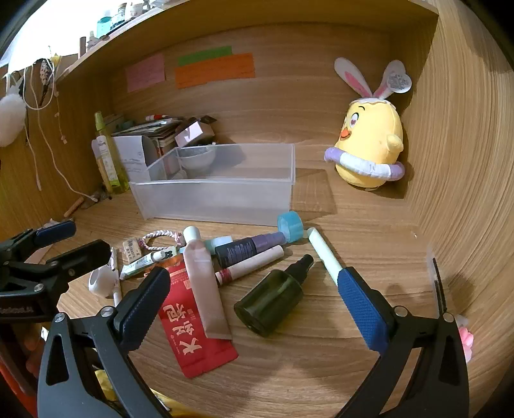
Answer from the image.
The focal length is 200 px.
Q: Would a 1.7 cm slot accommodate the blue tape roll widthwise? Reply YES or NO.
A: NO
Q: Could you check which is nearer to the camera, the pink tube or the blue tape roll? Reply in plain English.
A: The pink tube is nearer the lens.
Q: What's nearer the camera in this picture, the purple bottle at column 251, row 248 or the dark green spray bottle at column 273, row 299? Reply in plain English.
A: That would be the dark green spray bottle.
Q: Compare the depth of the red packet and the yellow plush chick. Which is farther? Reply in plain English.
A: My answer is the yellow plush chick.
